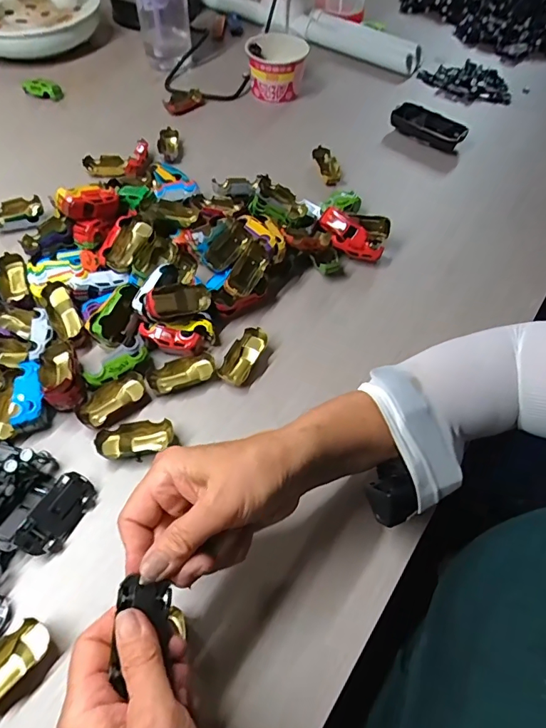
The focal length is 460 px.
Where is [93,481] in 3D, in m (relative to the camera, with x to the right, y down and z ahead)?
(-0.154, 0.101, 0.391)

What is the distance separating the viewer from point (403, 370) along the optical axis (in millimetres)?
350

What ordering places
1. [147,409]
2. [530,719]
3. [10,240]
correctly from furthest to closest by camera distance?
[10,240] > [147,409] > [530,719]

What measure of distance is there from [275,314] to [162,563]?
11.27 inches

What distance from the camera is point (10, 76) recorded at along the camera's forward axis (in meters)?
0.734

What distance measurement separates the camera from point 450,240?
0.723 m

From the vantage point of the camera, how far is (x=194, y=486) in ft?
0.928

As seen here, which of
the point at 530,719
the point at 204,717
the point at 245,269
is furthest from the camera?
the point at 245,269

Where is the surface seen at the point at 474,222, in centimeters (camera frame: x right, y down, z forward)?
(30.9, -21.7, 70.3)

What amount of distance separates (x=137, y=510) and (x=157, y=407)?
0.158m

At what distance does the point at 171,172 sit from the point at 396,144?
0.308 meters

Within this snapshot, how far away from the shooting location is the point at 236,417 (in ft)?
1.417

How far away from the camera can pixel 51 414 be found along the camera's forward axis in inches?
16.40

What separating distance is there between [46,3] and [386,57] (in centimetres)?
59.8

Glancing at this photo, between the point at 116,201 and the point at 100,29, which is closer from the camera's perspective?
the point at 116,201

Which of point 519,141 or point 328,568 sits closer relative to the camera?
point 328,568

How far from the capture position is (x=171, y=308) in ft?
1.497

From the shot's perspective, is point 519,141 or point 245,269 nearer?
point 245,269

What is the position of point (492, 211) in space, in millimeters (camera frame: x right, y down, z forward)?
(326, -227, 680)

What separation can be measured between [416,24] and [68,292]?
0.645 m

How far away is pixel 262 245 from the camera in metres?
0.501

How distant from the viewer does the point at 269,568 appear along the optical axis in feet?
1.143

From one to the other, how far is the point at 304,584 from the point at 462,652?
0.451 ft
